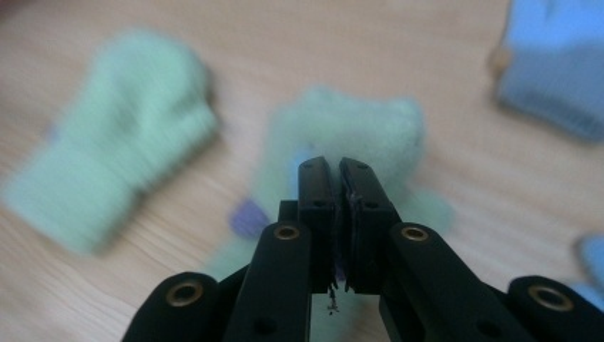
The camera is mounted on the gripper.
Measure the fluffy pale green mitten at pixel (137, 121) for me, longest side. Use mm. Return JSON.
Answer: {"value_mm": 106}
